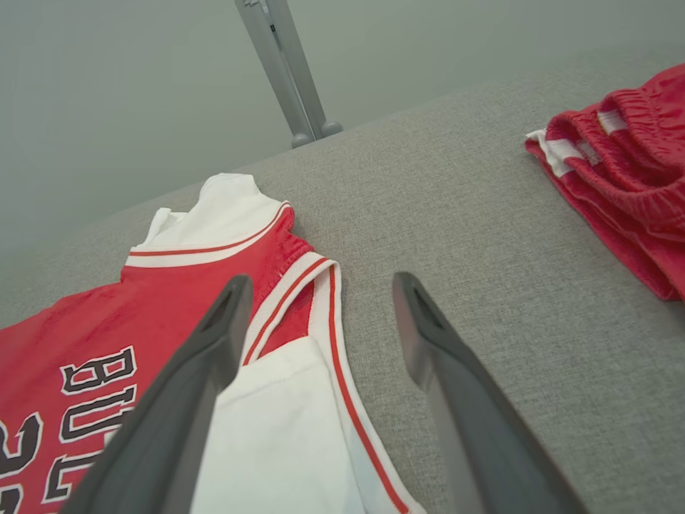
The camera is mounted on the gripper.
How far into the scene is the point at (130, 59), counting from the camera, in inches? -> 22.1 in.
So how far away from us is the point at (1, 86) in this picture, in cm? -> 55.2 cm.
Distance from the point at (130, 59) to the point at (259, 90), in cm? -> 22.4 cm.
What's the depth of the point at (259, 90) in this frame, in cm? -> 63.2 cm.
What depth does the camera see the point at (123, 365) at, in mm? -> 228 mm.
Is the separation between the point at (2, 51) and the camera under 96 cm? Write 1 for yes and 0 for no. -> 1
